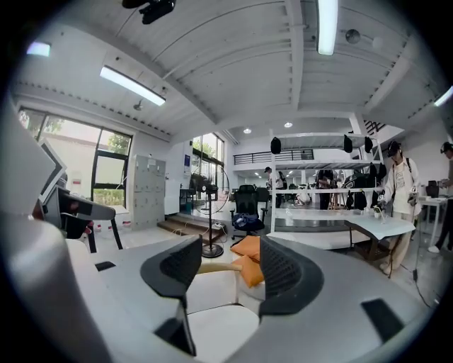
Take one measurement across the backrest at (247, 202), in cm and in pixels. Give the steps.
True span ≈ 45.4 cm
Endpoints: (236, 202), (257, 202)
Span in pixels = 257 - 236 = 21 px
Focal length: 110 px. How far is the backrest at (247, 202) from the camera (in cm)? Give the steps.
Depth = focal length * true span / span in pixels = 110 * 45.4 / 21 = 237.8 cm
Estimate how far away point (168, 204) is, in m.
3.053
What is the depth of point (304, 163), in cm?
143.3
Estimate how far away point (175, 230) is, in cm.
229.2
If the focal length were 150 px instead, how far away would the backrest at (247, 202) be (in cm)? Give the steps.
Depth = focal length * true span / span in pixels = 150 * 45.4 / 21 = 324.3 cm
